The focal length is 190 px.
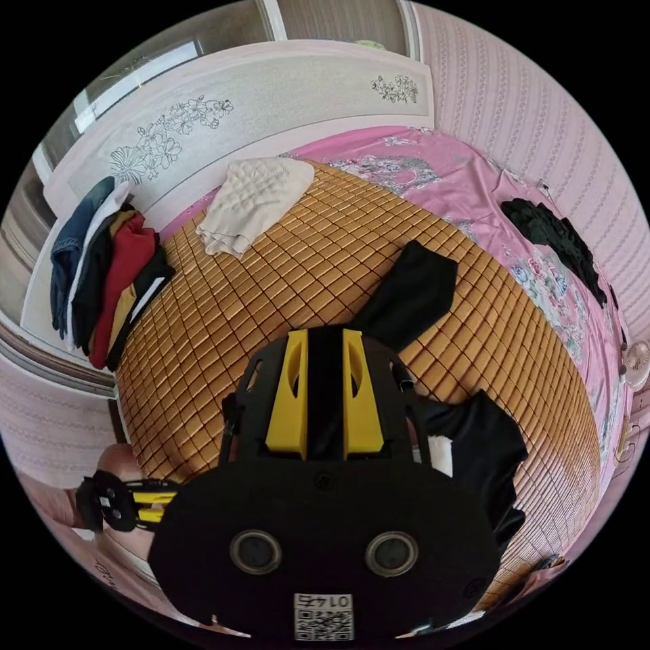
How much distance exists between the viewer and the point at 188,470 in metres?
0.24

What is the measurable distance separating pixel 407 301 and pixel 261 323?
0.851ft

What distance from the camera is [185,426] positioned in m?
0.27

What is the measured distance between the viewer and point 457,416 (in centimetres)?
22.5

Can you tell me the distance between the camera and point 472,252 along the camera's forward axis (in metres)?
0.34

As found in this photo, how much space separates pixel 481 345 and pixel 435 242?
0.795 feet

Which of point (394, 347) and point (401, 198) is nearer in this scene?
point (394, 347)

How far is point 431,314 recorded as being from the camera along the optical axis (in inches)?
11.52

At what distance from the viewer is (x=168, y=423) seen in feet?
0.91

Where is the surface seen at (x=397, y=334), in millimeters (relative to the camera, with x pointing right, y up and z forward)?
(114, -5, 286)

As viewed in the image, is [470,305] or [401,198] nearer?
[470,305]

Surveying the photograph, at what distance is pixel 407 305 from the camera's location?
0.30 metres

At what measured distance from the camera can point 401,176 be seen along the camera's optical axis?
483 mm

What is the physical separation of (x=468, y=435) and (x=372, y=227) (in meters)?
0.44

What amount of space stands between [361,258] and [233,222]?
326mm

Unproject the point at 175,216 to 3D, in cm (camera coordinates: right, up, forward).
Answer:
(-60.1, 45.8, 52.8)

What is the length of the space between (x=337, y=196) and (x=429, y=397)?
52.4 centimetres

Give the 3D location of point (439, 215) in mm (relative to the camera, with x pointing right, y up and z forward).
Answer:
(296, 302, 388)

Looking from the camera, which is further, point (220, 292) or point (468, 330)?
point (220, 292)

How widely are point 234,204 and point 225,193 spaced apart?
0.08 meters

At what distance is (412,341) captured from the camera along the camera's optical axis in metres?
0.28
